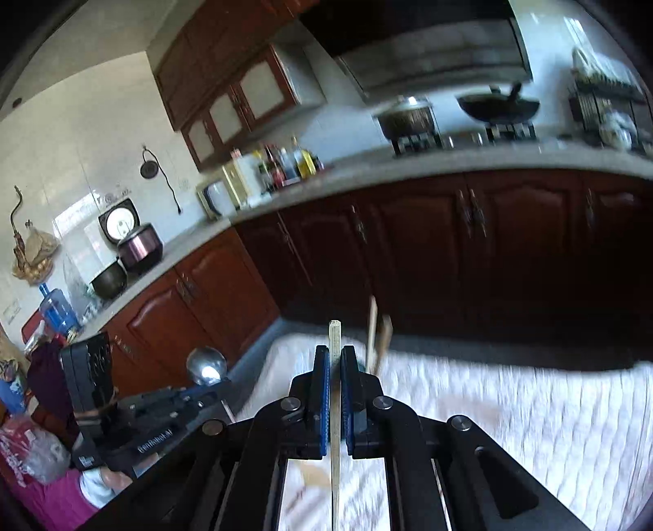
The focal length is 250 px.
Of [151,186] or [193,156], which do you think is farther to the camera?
[193,156]

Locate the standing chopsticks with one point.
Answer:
(372, 334)

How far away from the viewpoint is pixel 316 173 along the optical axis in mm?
1236

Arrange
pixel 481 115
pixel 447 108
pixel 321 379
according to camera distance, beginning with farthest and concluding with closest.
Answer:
pixel 447 108
pixel 481 115
pixel 321 379

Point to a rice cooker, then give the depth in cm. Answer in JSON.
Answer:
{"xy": [138, 246], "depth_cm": 96.6}

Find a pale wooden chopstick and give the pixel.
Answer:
(335, 409)

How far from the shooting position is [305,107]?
1.088m

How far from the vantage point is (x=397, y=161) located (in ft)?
2.397

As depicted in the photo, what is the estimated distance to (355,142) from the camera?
1.241m

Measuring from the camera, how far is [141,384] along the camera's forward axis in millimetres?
902

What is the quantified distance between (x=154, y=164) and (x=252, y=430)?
1.971 meters

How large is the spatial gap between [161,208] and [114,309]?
905 millimetres

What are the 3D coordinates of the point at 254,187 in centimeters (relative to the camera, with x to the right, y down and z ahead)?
(-45.7, -63.0, 140.7)

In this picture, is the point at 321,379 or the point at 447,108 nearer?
the point at 321,379

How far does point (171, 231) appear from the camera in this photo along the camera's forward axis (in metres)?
1.484

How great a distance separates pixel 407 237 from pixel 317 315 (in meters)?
0.756

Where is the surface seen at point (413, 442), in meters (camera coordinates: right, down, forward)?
(0.025, 0.045, 0.061)

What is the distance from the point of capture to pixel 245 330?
1.423 m

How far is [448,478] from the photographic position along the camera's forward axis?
2.02 inches

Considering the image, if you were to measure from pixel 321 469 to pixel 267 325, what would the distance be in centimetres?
129.7
